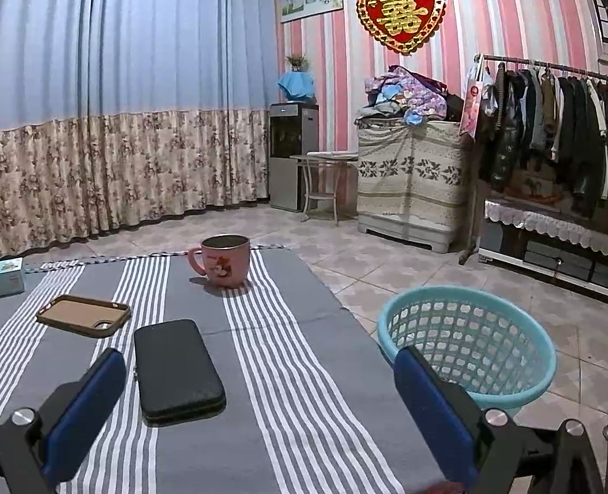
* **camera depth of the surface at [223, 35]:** 2.54 m
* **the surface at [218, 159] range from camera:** 2.88 m
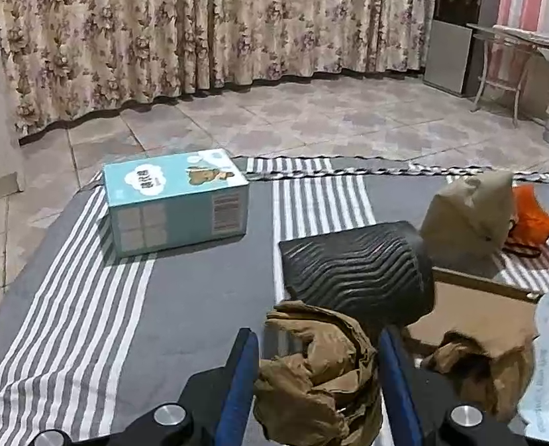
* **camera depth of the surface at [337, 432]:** 0.10 m
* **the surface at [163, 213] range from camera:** 0.29 m
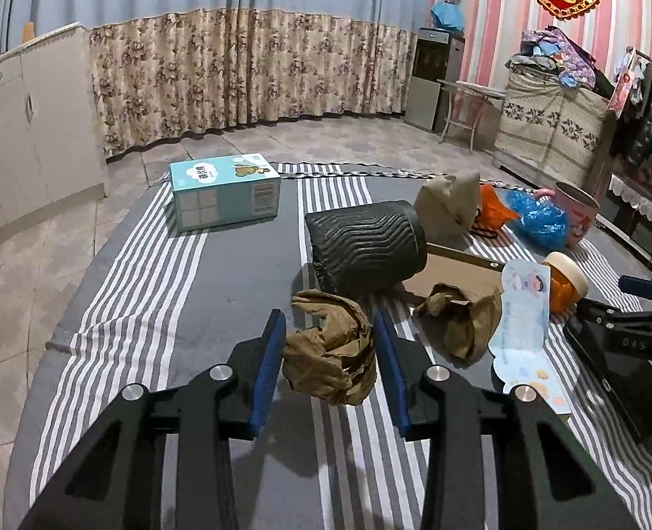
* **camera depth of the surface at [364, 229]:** 0.18 m
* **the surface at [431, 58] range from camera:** 2.17 m
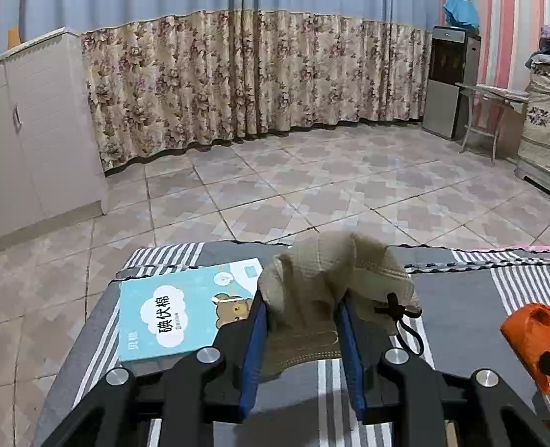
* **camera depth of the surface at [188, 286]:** 0.20 m
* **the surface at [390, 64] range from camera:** 2.24 m
